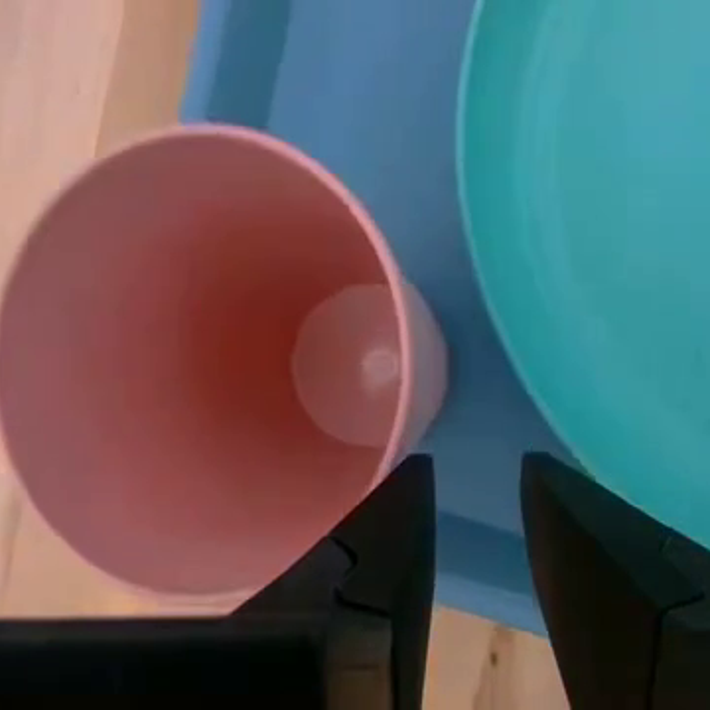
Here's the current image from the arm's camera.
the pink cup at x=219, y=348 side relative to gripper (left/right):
left
